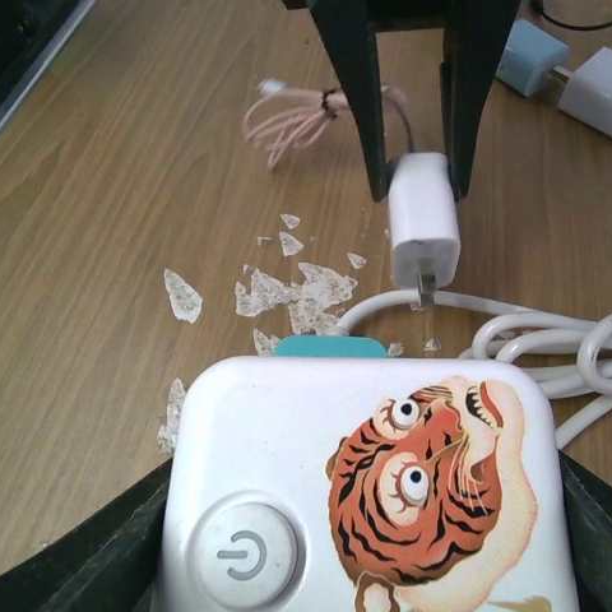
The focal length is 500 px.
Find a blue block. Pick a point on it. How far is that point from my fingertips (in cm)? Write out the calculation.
Where the fingertips would meet: pixel (364, 479), depth ≈ 9.6 cm
Blue block: pixel (533, 51), depth ≈ 33.2 cm
Ahead = object depth - fingertip depth = 33.2 - 9.6 = 23.6 cm
Right of the fingertips ≈ 11.5 cm
Down from the fingertips ≈ -20.5 cm
Straight-line distance = √(ahead² + right² + down²) = √(23.6² + 11.5² + (-20.5)²) = 33.3 cm
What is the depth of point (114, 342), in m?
0.243
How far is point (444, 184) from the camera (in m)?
0.200
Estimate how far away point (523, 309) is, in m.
0.254
